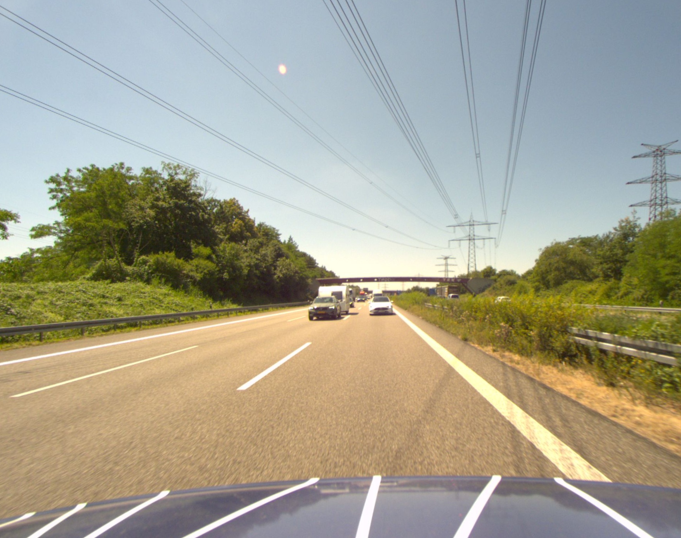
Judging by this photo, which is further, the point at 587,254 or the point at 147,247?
the point at 587,254

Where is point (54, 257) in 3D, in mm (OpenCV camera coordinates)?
(-29610, -959, 40917)

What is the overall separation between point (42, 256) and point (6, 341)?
2930 centimetres

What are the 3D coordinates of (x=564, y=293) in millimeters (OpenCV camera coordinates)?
(36473, 3996, 53431)

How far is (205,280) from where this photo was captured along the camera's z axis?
1540 inches

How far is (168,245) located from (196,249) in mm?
3547

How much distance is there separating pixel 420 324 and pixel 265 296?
45123mm

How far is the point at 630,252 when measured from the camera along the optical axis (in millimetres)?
39050

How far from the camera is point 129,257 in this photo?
4297 cm

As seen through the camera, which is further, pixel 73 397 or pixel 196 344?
pixel 196 344

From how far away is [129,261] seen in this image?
43.2 m

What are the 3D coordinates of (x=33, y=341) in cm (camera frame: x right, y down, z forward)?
(-1320, 323, 1672)

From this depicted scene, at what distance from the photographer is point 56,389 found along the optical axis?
24.4ft

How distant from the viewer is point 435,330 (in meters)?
15.2

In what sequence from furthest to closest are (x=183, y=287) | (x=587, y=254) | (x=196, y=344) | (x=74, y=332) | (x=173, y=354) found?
(x=587, y=254), (x=183, y=287), (x=74, y=332), (x=196, y=344), (x=173, y=354)

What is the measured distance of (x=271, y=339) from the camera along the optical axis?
46.6 ft

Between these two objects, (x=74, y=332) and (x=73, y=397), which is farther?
(x=74, y=332)

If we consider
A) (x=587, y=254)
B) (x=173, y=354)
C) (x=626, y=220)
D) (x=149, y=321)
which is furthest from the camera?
(x=587, y=254)

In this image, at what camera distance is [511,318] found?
988 centimetres

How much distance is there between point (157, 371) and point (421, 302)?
25.5 metres

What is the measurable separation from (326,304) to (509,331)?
49.8 feet

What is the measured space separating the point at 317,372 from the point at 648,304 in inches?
1502

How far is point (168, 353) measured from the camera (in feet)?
38.9
